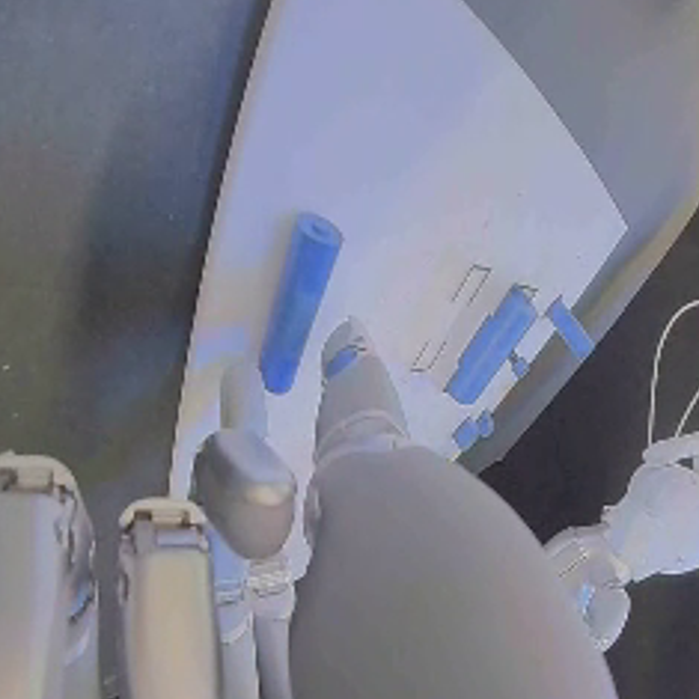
> i need the depth for the blue peg @ (301, 301)
Use inches.
4.6 inches.
> Compute the depth difference, the spot at pixel (608, 408) minus the spot at pixel (203, 168). Use inches.
24.4 inches.
> How far back from the lens is the spot at pixel (40, 301) in inches?
3.2 inches.
> Tell me how far it is between the blue peg @ (301, 301) and the spot at pixel (203, 168). Use inches.
1.6 inches.
